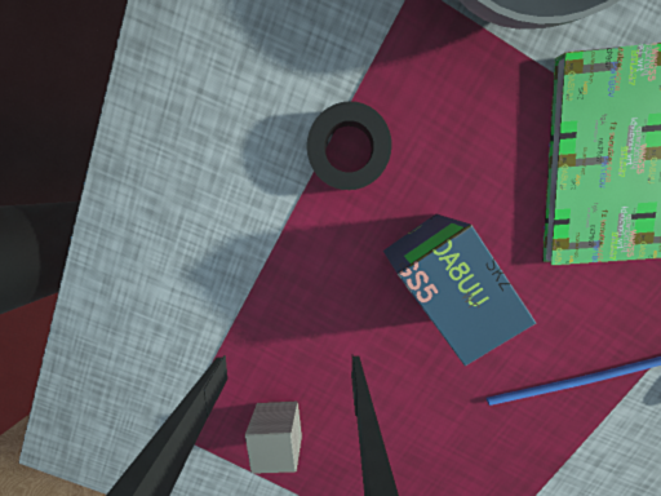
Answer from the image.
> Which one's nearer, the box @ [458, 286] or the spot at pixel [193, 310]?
box @ [458, 286]
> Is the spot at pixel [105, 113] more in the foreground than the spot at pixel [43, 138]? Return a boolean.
true
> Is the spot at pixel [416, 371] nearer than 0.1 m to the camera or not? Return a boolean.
false
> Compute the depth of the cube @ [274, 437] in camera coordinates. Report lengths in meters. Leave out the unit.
0.224
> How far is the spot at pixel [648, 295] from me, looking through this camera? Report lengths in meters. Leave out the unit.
0.228
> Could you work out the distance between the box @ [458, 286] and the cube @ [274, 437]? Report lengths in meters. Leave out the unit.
0.173
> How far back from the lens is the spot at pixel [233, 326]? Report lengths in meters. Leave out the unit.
0.244
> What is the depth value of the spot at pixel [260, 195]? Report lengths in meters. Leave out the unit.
0.223
